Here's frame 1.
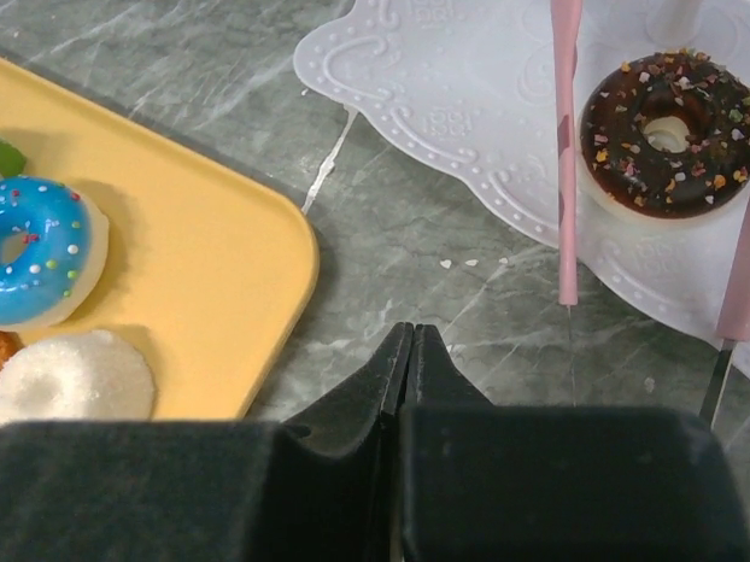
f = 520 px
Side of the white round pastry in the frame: left.
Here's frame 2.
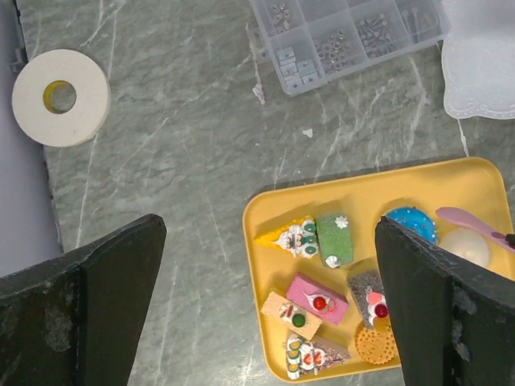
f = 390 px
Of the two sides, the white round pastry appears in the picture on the right.
